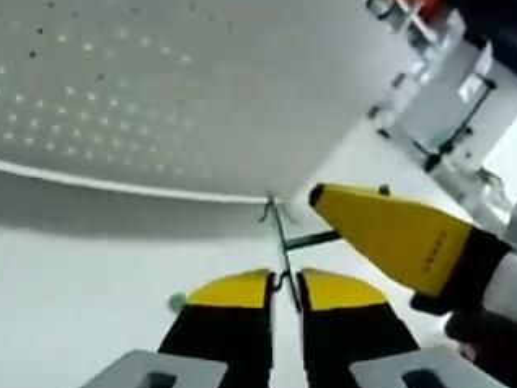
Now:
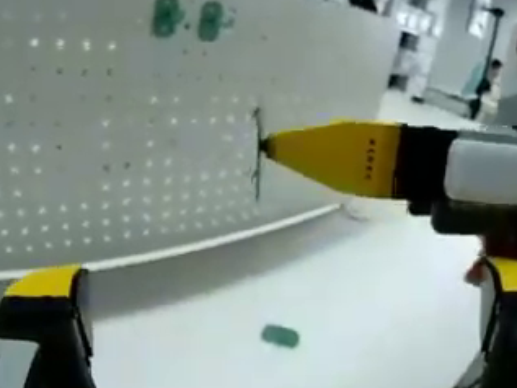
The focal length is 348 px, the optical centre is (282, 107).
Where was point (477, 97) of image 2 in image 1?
[438, 153]
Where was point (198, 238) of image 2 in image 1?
[137, 180]
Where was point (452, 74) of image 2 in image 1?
[423, 123]
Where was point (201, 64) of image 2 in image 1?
[216, 7]
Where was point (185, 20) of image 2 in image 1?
out of view
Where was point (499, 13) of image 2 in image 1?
[491, 86]
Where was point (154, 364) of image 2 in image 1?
[52, 294]
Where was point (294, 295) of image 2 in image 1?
[213, 273]
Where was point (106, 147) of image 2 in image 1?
[87, 51]
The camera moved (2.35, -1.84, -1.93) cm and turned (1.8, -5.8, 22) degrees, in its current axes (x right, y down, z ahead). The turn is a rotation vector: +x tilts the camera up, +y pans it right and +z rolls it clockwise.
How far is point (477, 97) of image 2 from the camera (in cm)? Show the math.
Same point in image 1: (438, 153)
Lens distortion: too large to triangulate
Depth by eye ≈ 211.5 cm
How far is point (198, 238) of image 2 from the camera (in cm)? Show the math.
Same point in image 1: (137, 180)
Lens distortion: too large to triangulate
Depth by eye ≈ 45.9 cm
